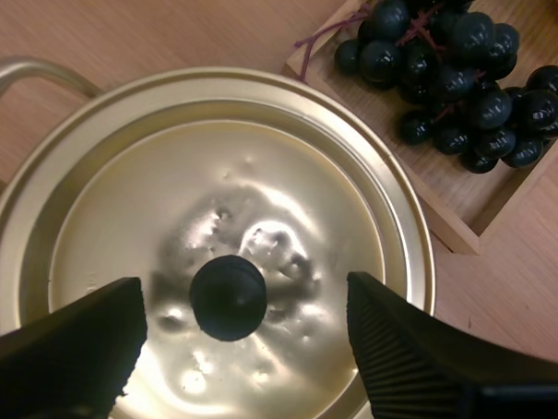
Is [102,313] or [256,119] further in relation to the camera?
[256,119]

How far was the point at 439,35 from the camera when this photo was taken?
189 mm

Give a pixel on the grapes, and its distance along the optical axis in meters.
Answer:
(457,69), 0.177 meters

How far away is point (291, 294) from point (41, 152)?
0.338 feet

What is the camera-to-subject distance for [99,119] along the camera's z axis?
0.427 feet

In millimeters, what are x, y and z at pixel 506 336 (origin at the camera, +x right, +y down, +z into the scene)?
(155, 86, 237)

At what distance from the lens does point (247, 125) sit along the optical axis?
147 millimetres

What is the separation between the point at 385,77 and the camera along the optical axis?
18.8 centimetres

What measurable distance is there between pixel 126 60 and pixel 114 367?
0.569 feet

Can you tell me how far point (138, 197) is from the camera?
5.42 inches

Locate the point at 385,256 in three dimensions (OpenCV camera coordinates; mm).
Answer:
(45, 20, 152)

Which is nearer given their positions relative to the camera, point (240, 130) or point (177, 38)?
point (240, 130)

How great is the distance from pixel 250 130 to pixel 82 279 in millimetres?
85

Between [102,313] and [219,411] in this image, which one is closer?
[102,313]

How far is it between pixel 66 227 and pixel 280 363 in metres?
0.095

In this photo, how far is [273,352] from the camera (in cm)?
13.8

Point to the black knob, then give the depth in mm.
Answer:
(228, 297), 112 mm

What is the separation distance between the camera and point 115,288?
104 millimetres

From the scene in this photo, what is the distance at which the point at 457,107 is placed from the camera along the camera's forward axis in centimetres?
20.0
